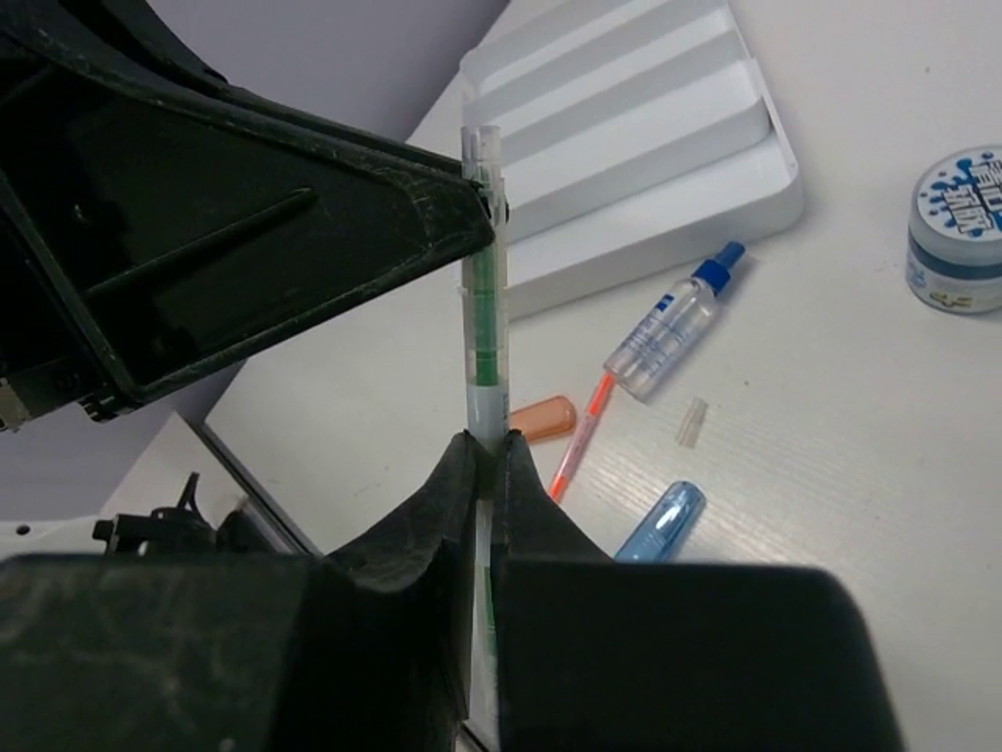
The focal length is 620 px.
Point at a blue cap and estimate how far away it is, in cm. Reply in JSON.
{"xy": [658, 522], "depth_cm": 37.7}
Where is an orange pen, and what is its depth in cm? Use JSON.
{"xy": [583, 431], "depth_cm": 43.5}
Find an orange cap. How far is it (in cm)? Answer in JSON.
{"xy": [542, 419], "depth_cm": 45.0}
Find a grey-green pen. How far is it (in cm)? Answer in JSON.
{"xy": [486, 298], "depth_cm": 13.3}
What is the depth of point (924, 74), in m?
0.44
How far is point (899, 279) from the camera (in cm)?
38.2
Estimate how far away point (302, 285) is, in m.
0.12
